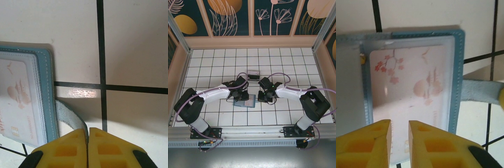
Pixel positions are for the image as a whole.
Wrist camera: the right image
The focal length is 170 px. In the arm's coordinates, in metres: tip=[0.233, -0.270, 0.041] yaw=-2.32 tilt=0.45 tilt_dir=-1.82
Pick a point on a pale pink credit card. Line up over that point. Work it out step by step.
Pale pink credit card: at (411, 83)
Where the gripper would land: (386, 108)
Offset right in the image ≈ 0.018 m
Offset up in the image ≈ 0.017 m
Image right, in the arm's axes = (cos(yaw), sin(yaw)) = (cos(-2.32), sin(-2.32)) = (-0.681, -0.732)
Image up, in the arm's axes = (-sin(yaw), cos(yaw)) = (0.732, -0.681)
Move = offset right · image right + offset up · image up = 0.018 · (-0.681, -0.732) + 0.017 · (0.732, -0.681) = (0.000, -0.025) m
Goal = tip + move = (0.233, -0.270) + (0.000, -0.025) = (0.233, -0.295) m
Distance to move = √(0.000² + (-0.025)²) = 0.025 m
Lined up to begin with (within 0.02 m)? 0.025 ≥ 0.02, so no
